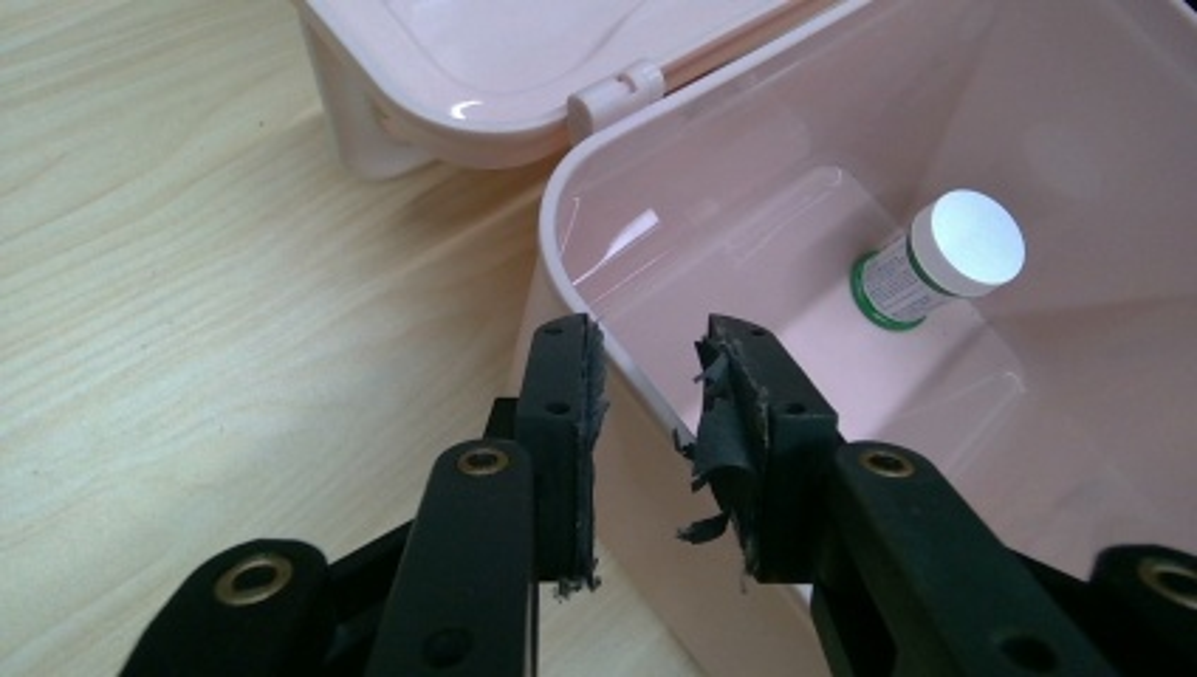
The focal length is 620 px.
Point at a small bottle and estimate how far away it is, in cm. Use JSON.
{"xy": [958, 258], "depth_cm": 22.6}
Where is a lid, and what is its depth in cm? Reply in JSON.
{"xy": [475, 66], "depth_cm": 15.1}
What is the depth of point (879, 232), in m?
0.291
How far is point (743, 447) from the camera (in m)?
0.082
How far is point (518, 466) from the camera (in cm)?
7.0
